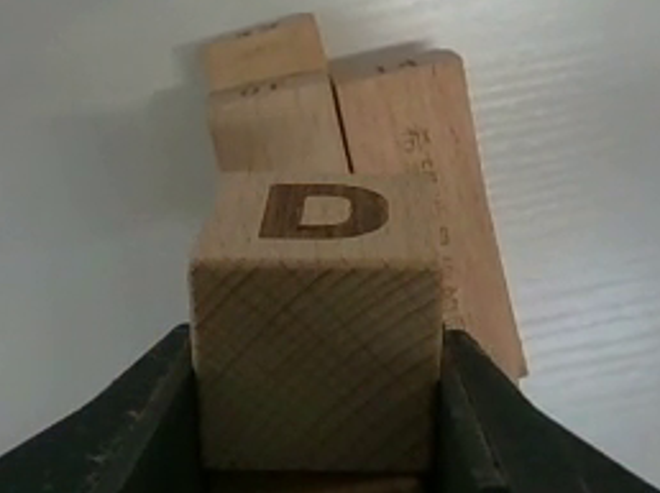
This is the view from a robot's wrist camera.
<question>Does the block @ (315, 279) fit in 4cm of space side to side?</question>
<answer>yes</answer>
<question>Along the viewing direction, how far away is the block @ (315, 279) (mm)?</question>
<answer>roughly 116mm</answer>
